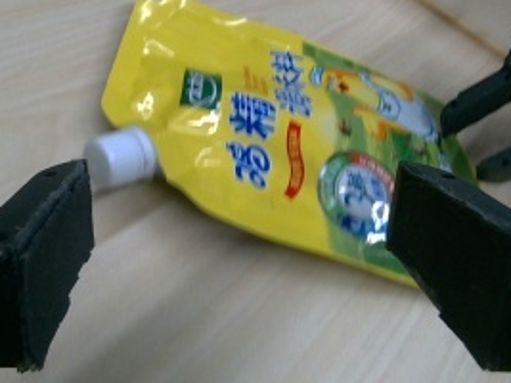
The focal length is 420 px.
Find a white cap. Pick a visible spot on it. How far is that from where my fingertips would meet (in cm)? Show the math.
Where the fingertips would meet: pixel (240, 186), depth ~ 11.4 cm
White cap: pixel (119, 157), depth ~ 16.3 cm
Ahead = object depth - fingertip depth = 16.3 - 11.4 = 4.9 cm
Right of the fingertips ~ -4.3 cm
Down from the fingertips ~ -0.8 cm
Distance = sqrt(ahead**2 + right**2 + down**2) = sqrt(4.9**2 + (-4.3)**2 + (-0.8)**2) = 6.6 cm
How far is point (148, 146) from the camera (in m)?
0.169
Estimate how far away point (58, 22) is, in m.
0.232
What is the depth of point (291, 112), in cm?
20.5
